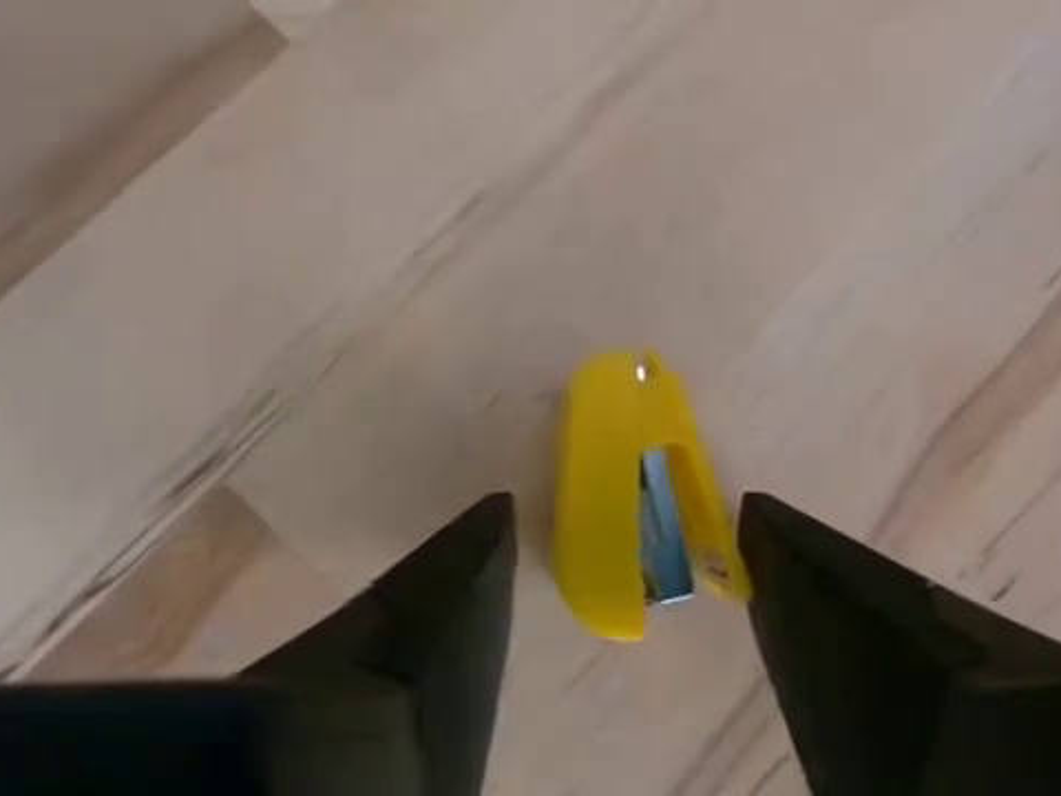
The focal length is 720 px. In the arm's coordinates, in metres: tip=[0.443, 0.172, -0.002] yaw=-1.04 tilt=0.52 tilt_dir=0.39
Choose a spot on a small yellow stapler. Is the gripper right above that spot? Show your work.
Small yellow stapler: at (615, 520)
Spot straight below the gripper: (636, 520)
Error right in the image ≈ -0.005 m
Error up in the image ≈ 0.001 m
Image right, in the arm's axes = (cos(yaw), sin(yaw)) = (cos(-1.04), sin(-1.04)) = (0.506, -0.862)
Image up, in the arm's axes = (-sin(yaw), cos(yaw)) = (0.862, 0.506)
Move = error right × image right + error up × image up = -0.005 × (0.506, -0.862) + 0.001 × (0.862, 0.506) = (-0.002, 0.005) m
New position = tip + move = (0.443, 0.172) + (-0.002, 0.005) = (0.441, 0.177) m
Distance to move = √((-0.002)² + 0.005²) = 0.005 m
Lined up (within 0.02 m)? 0.005 < 0.02, so yes
